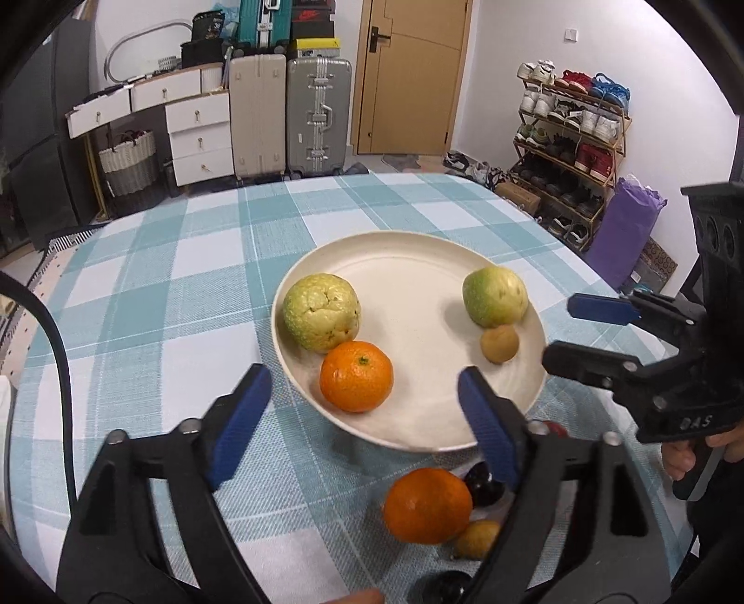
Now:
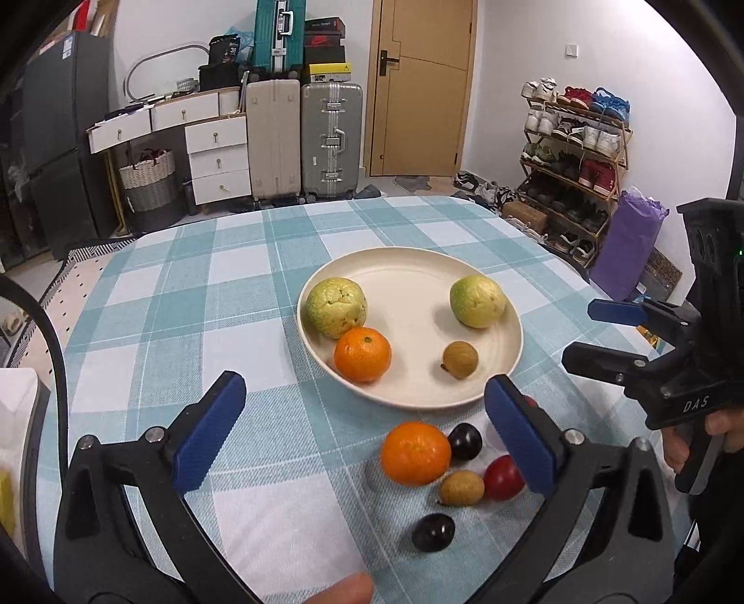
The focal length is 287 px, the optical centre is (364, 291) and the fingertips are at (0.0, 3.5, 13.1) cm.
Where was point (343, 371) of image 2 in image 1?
[331, 400]
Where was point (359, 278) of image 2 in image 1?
[351, 269]
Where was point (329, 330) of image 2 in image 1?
[312, 345]
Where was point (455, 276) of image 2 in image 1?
[466, 266]
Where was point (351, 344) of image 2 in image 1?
[341, 368]
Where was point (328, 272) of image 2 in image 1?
[311, 262]
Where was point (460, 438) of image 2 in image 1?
[480, 482]
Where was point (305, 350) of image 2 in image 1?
[282, 366]
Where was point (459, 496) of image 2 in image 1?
[480, 554]
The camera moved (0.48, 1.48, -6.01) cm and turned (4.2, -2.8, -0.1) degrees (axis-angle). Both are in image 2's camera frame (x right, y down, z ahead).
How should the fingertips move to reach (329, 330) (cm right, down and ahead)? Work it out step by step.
Match in image 1: (312, 345)
Lens distortion: small
With the camera's turn undone = (312, 345) rotated by (-4.2, 2.8, 0.1) degrees = (326, 367)
Disparity in y = 367 - 330 = 37 px
Pixels from centre = 367 - 291 = 76 px
Depth = (focal length * move down - pixels from centre * move ahead) / disparity = (287 * 1.48 - 76 * (-6.01)) / 37 = (424.76 - (-456.76)) / 37 = 881.52 / 37 = 23.8 cm
Right of the camera = (x - centre x) * depth / focal length = (329 - 364) * 23.8 / 287 = -2.9 cm
Down from the camera = (y - centre y) * depth / focal length = (330 - 291) * 23.8 / 287 = 3.2 cm
Offset = (right, down, depth) - fingertips = (-2.9, 3.2, 23.8) - (0.0, 3.5, 13.1) = (-2.9, -0.3, 10.7) cm
Is that point where the fingertips would close? no
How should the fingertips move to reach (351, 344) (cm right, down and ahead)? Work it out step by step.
Match in image 1: (341, 368)
Lens distortion: small
With the camera's turn undone = (341, 368) rotated by (-4.2, 2.8, 0.1) degrees = (355, 391)
Disparity in y = 391 - 344 = 47 px
Pixels from centre = 391 - 291 = 100 px
Depth = (focal length * move down - pixels from centre * move ahead) / disparity = (287 * 1.48 - 100 * (-6.01)) / 47 = (424.76 - (-601)) / 47 = 1025.76 / 47 = 21.8 cm
Right of the camera = (x - centre x) * depth / focal length = (351 - 364) * 21.8 / 287 = -1.0 cm
Down from the camera = (y - centre y) * depth / focal length = (344 - 291) * 21.8 / 287 = 4.0 cm
Offset = (right, down, depth) - fingertips = (-1.0, 4.0, 21.8) - (0.0, 3.5, 13.1) = (-1.0, 0.5, 8.7) cm
Is that point where the fingertips would close? no
